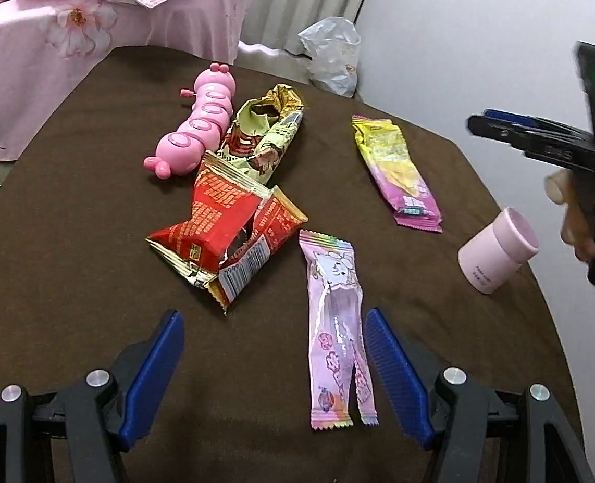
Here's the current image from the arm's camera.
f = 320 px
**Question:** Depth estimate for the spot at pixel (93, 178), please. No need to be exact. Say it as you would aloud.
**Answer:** seventeen centimetres

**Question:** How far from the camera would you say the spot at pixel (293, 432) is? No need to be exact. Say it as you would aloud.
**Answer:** thirteen centimetres

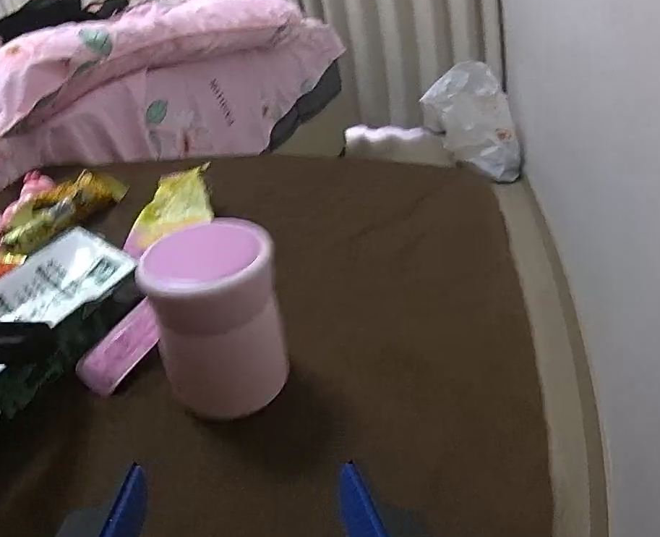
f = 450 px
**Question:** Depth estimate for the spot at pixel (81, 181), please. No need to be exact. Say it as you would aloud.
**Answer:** thirty-three centimetres

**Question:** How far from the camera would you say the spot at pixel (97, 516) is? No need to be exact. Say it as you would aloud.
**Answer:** seven centimetres

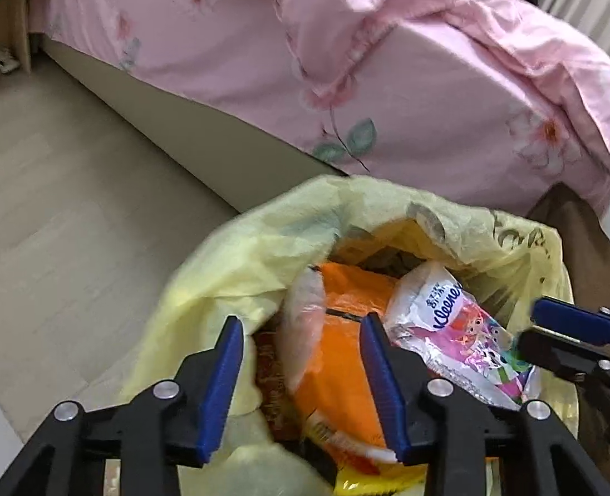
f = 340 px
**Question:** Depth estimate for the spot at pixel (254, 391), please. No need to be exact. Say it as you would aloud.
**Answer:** fourteen centimetres

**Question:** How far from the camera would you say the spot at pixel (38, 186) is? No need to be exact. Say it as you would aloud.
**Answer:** sixty-nine centimetres

